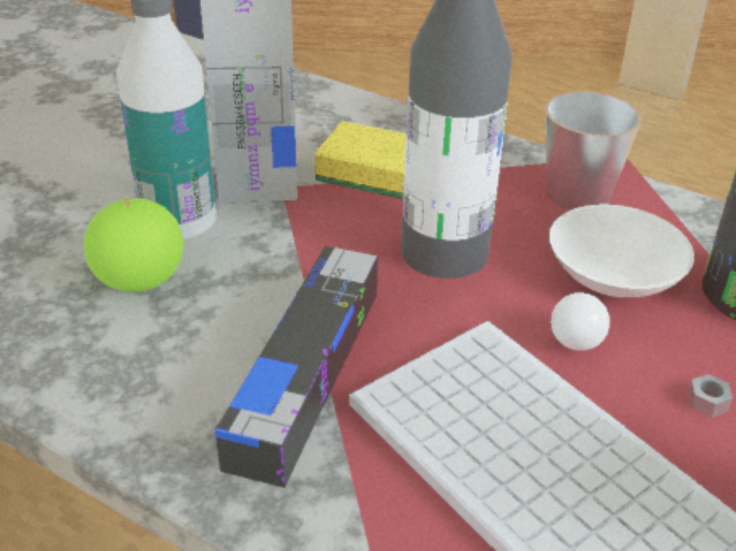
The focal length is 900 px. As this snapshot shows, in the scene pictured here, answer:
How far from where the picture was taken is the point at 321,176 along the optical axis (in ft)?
2.815

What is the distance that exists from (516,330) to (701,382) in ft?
0.460

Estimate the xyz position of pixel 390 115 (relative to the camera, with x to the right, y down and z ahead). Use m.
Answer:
(0.025, -0.174, 0.971)

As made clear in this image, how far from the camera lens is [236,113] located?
2.541 feet

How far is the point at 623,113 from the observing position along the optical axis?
0.820 meters

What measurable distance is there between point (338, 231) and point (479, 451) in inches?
11.12

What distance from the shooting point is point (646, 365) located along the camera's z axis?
2.191 ft

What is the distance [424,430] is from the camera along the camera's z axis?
1.944 ft

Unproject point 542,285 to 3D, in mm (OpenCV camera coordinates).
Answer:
(145, 8, 742)

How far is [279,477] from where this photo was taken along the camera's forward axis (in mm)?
570

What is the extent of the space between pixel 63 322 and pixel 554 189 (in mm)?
441

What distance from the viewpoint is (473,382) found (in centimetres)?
63.0

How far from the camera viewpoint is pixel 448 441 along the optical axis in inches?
23.04
